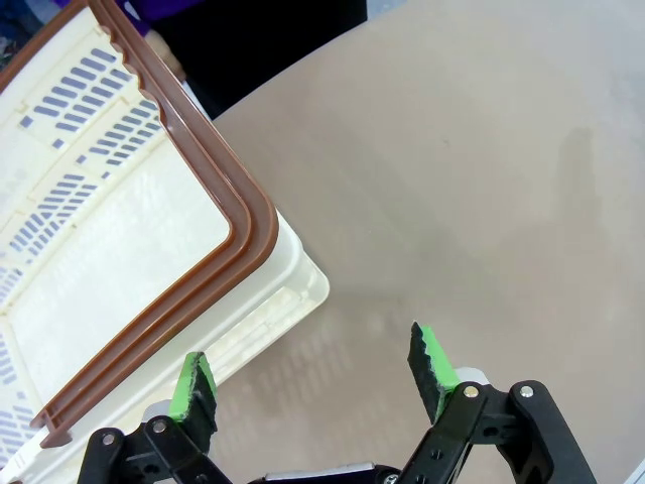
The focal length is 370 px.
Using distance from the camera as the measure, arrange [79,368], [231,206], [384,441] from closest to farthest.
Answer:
[231,206]
[384,441]
[79,368]

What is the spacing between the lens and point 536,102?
1.096 ft

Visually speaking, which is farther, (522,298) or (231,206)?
(522,298)

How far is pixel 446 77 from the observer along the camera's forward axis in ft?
1.154

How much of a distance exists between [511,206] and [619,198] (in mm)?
143

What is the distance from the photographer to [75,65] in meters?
0.184

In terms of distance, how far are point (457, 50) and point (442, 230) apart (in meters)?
0.220

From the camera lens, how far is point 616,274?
0.286 m

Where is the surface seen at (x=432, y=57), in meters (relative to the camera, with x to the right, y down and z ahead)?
(0.121, -0.215, 0.359)

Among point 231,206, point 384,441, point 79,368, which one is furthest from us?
point 79,368

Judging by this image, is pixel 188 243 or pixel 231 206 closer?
pixel 231 206

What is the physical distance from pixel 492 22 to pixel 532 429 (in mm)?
464

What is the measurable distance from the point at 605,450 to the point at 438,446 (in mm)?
343

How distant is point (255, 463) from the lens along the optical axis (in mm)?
292

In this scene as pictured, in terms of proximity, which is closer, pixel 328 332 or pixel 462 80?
pixel 328 332

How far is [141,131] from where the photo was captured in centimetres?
28.5

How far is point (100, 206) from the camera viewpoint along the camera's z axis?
1.063 ft

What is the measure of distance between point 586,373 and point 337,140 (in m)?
0.337

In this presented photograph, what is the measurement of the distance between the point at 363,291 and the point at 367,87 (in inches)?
8.41

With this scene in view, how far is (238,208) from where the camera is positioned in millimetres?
124

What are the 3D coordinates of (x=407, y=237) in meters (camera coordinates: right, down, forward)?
(0.074, -0.011, 0.320)

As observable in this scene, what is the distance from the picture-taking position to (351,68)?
1.204ft

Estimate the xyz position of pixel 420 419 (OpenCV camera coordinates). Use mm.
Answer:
(83, 147, 285)
